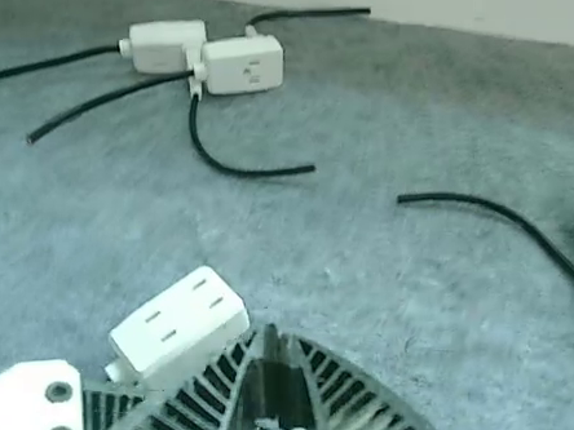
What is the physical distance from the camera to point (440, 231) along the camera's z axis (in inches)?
11.28

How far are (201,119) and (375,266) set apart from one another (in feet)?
0.506

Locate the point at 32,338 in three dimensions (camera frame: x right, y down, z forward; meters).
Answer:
(-0.105, 0.052, 0.249)

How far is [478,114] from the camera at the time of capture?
0.359 metres

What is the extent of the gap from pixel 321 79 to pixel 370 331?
0.671 feet

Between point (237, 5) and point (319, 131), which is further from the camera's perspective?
point (237, 5)

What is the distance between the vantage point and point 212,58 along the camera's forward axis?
0.362 meters

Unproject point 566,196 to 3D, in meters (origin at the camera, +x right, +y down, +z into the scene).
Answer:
(0.149, -0.010, 0.303)

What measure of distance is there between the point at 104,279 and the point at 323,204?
11.2 centimetres

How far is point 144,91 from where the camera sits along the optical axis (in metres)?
0.383

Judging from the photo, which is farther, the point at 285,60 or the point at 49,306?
the point at 285,60

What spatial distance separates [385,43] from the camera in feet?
1.402

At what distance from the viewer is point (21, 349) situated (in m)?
0.246

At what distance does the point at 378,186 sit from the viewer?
31.2 cm

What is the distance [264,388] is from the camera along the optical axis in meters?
0.113

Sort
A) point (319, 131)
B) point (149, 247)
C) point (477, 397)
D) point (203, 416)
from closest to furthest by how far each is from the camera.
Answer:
point (203, 416)
point (477, 397)
point (149, 247)
point (319, 131)

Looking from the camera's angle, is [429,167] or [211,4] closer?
[429,167]

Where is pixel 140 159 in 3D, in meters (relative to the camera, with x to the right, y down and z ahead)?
(-0.082, -0.031, 0.333)

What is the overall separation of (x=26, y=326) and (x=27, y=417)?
143 mm

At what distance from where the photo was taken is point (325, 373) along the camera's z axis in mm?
107

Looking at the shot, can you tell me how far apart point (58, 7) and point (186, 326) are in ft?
1.144

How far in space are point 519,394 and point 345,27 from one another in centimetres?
31.2

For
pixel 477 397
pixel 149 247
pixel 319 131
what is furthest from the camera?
pixel 319 131
